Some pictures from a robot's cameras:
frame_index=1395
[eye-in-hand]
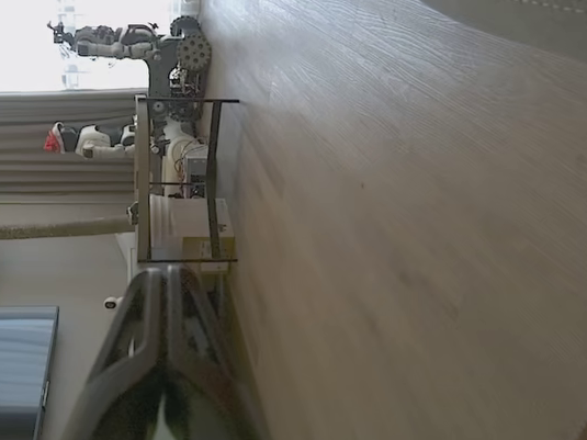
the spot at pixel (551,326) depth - 73.6 cm
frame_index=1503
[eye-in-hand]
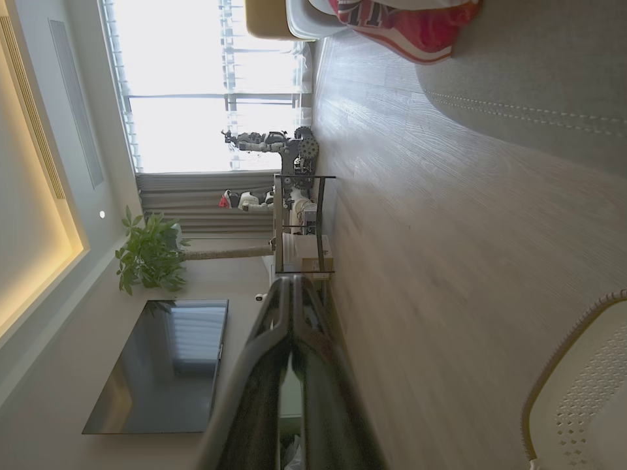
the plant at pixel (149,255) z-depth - 360.5 cm
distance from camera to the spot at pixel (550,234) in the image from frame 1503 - 60.4 cm
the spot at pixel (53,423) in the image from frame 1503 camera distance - 217.9 cm
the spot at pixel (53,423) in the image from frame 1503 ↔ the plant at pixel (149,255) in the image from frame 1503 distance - 182.9 cm
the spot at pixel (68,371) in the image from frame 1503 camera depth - 255.9 cm
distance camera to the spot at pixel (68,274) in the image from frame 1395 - 343.1 cm
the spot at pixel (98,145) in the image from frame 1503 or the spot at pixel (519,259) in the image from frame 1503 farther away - The spot at pixel (98,145) in the image from frame 1503
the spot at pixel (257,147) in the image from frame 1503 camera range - 325.4 cm
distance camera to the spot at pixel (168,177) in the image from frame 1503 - 387.5 cm
